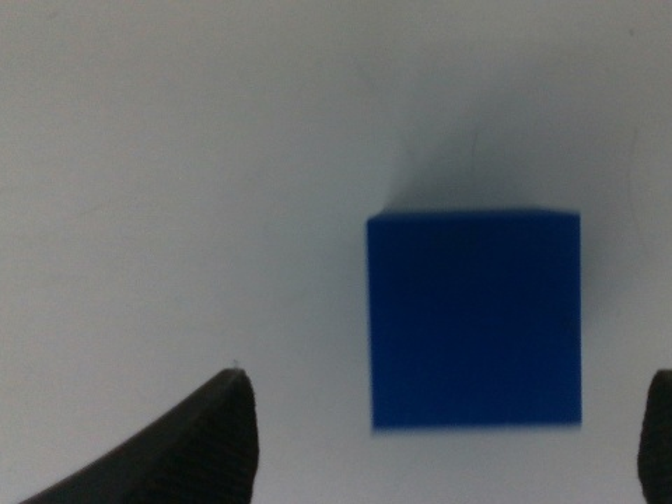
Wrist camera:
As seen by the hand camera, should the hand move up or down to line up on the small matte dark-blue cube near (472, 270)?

Up.

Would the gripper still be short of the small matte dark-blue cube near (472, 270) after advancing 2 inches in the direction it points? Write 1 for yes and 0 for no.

0

